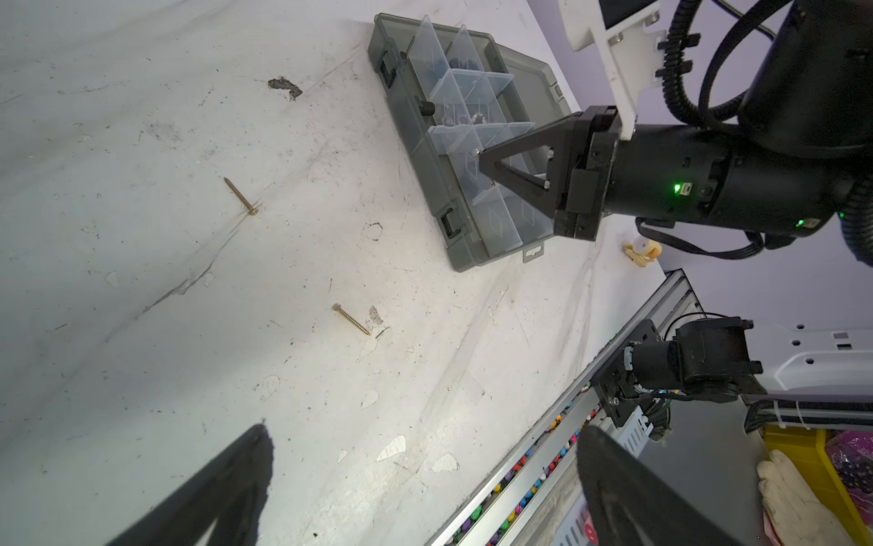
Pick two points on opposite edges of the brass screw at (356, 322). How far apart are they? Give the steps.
True span ≈ 4.2 cm
Opposite edges: (334, 305), (370, 333)
Span in pixels = √((370 − 334)² + (333 − 305)²) = 46 px
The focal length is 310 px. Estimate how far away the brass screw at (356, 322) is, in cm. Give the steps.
Distance from the camera = focal length × true span ÷ span in pixels = 310 × 4.2 ÷ 46 = 28.3 cm
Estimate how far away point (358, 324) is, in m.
0.290
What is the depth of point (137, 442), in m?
0.202
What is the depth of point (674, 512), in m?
0.063
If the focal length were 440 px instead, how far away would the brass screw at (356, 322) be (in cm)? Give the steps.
Distance from the camera = focal length × true span ÷ span in pixels = 440 × 4.2 ÷ 46 = 40.2 cm
